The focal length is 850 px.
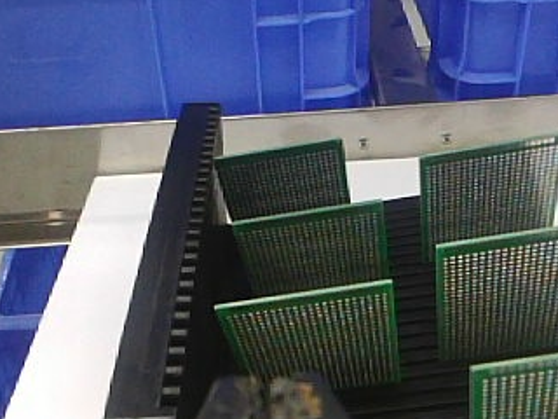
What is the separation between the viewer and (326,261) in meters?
0.354

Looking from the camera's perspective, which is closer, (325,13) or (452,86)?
(325,13)

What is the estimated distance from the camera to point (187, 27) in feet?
1.801

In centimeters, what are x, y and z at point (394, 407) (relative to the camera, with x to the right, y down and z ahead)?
(4.5, 7.6, 32.8)

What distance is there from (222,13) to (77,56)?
0.324ft

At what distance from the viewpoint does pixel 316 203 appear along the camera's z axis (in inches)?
16.12

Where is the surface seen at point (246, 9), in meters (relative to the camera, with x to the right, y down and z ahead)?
(-0.020, -0.126, 0.543)

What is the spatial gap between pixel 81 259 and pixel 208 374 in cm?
21.9

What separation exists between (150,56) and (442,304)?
311 mm

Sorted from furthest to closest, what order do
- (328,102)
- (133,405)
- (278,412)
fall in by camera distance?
1. (328,102)
2. (133,405)
3. (278,412)

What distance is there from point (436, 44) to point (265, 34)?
0.133 m

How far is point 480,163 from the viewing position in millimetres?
363

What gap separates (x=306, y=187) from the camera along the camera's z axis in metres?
0.402

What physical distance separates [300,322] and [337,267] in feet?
0.224

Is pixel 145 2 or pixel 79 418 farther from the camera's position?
pixel 145 2

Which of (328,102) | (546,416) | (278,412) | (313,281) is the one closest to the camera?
(278,412)

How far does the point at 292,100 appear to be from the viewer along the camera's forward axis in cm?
58.4

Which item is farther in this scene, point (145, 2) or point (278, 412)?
point (145, 2)

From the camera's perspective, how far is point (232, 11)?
54.4 cm

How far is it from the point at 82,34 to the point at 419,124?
23.0 cm

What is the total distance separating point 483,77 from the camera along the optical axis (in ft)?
1.907

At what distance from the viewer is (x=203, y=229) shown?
32.8 centimetres

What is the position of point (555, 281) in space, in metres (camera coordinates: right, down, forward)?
(0.101, 0.027, 0.315)
